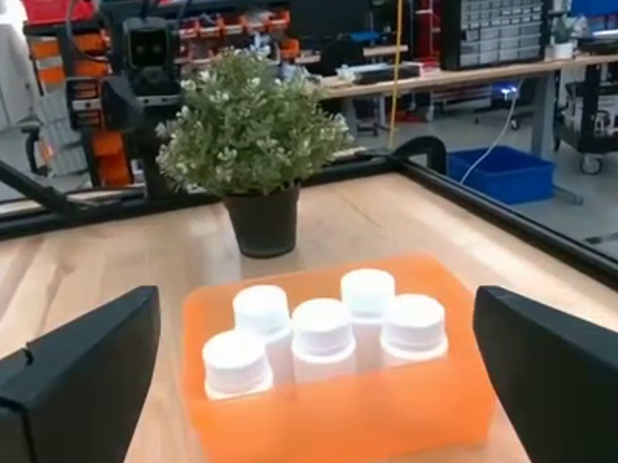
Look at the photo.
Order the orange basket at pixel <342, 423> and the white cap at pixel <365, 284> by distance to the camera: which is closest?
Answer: orange basket
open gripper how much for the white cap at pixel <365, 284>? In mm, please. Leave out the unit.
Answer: 33
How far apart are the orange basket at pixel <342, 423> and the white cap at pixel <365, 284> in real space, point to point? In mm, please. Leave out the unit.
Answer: 90
